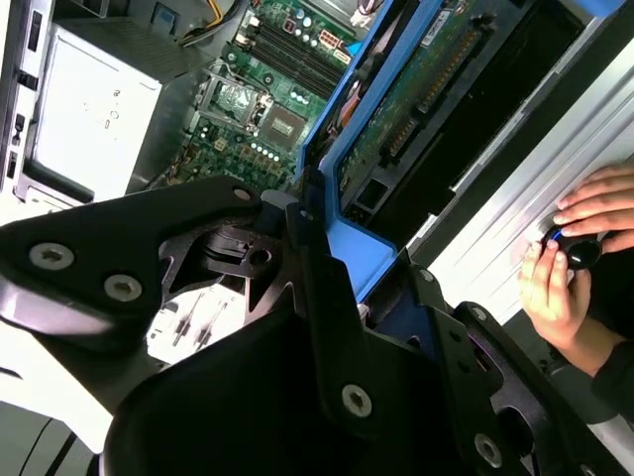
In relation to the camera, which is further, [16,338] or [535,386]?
[535,386]

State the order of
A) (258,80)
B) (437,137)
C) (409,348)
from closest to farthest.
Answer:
(409,348) < (437,137) < (258,80)

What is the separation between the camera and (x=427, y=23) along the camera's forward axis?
0.132 meters

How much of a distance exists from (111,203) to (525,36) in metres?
0.112

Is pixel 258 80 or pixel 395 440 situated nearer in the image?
pixel 395 440

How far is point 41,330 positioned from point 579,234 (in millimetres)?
539

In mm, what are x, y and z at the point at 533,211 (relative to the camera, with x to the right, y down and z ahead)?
(279, -31, 500)

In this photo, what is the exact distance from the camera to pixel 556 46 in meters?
0.103

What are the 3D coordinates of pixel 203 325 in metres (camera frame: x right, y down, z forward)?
(-0.176, 0.140, 0.612)

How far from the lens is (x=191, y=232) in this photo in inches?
3.57

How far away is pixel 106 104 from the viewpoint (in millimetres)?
298

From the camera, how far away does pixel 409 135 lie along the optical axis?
0.122m

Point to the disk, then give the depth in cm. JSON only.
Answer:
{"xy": [416, 89], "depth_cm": 12.1}

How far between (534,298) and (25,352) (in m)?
0.559

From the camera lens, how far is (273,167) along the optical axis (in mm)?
457

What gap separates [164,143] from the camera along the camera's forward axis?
14.97 inches

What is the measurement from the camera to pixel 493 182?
0.300 metres

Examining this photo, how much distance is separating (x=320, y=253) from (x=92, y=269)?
0.167ft
